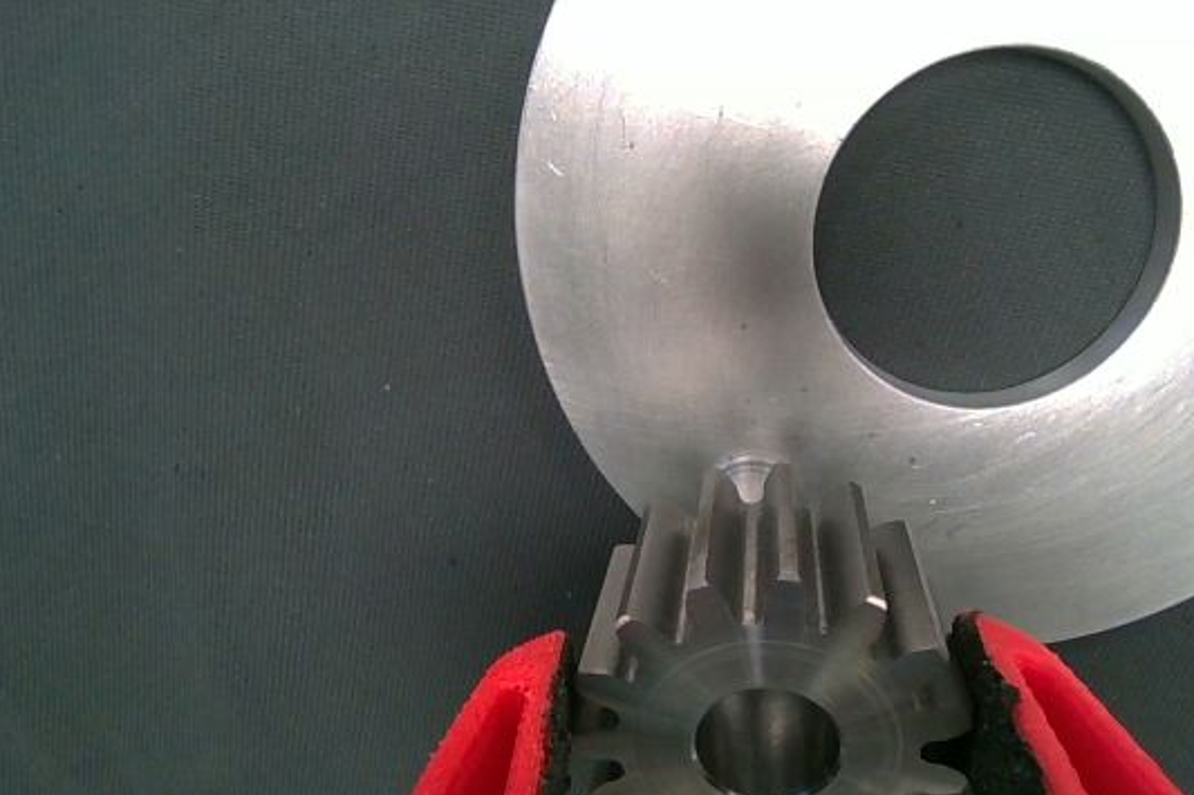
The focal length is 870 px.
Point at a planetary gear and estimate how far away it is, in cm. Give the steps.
Position in the image: (769, 708)
Edge pixels: (582, 661), (962, 689)
Apparent size = sqrt((962 - 582)**2 + (689 - 661)**2) = 381 px
Actual size ~ 3.8 cm
Distance = focal length * actual size / apparent size = 870 * 3.8 / 381 = 8.7 cm
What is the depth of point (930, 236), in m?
0.126
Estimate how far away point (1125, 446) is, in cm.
13.0
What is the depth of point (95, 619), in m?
0.168
